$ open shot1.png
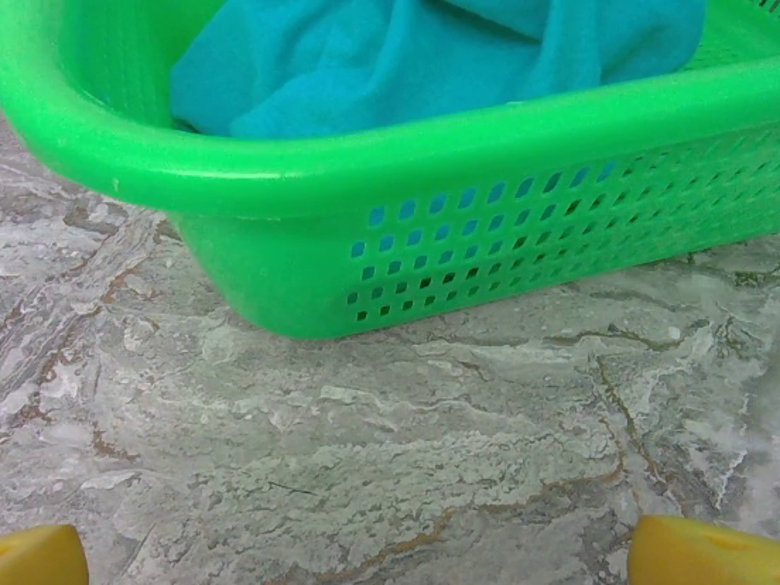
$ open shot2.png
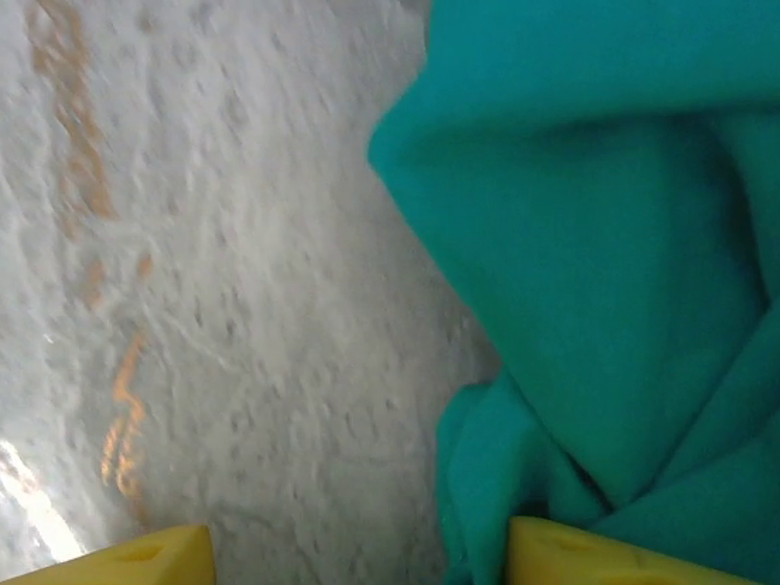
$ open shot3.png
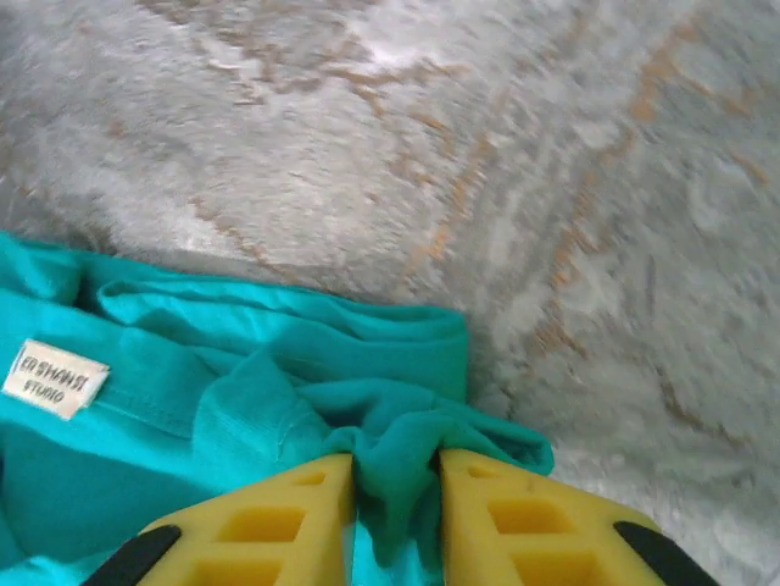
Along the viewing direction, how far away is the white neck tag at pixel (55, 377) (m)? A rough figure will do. It's 0.13 m away.
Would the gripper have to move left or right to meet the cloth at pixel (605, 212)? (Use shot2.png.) Easy: right.
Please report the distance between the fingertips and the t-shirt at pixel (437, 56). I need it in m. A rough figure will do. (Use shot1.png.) Around 0.14 m, I'd say.
